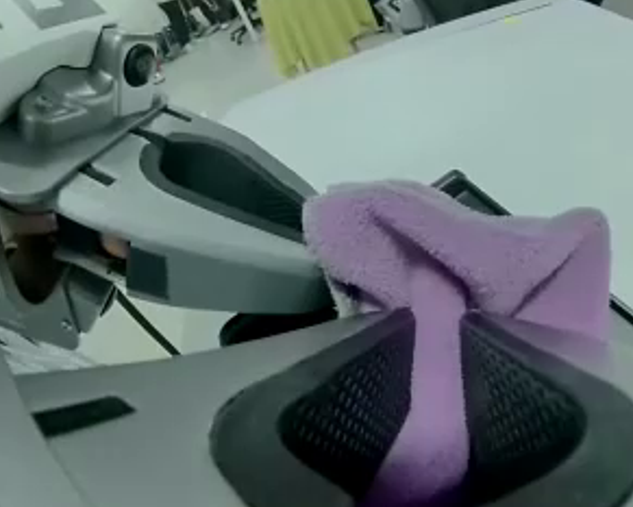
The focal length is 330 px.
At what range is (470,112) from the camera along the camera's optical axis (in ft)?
0.91

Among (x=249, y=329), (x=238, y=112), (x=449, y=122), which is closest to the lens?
(x=249, y=329)

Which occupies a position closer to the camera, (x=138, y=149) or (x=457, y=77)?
(x=138, y=149)

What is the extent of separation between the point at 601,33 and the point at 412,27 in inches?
27.63

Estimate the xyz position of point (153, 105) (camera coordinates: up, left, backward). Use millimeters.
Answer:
(60, 77, -141)

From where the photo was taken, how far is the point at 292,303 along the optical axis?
0.13 meters

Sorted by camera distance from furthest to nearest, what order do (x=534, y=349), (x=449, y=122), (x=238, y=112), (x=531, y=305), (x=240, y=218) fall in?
(x=238, y=112) > (x=449, y=122) > (x=240, y=218) > (x=531, y=305) > (x=534, y=349)

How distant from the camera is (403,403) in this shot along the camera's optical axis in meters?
0.11

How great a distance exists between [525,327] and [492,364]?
0.01 m

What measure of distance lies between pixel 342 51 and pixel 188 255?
1918 mm

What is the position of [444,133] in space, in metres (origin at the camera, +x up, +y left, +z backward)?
(0.111, -0.118, -0.279)

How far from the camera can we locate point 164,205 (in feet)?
0.37

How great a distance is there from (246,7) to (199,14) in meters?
1.18

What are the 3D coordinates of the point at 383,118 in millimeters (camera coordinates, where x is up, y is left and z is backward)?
(144, -67, -330)

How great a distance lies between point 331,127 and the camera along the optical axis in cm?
36.1

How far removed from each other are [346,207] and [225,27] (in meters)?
5.16

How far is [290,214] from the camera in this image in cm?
15.2

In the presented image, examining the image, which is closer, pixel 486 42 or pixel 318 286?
pixel 318 286

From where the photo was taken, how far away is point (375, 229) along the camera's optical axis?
0.11m

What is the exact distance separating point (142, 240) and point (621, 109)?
1.167 ft

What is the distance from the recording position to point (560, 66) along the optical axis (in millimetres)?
250

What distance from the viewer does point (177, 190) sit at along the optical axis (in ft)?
0.40

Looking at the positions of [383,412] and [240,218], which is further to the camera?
[240,218]
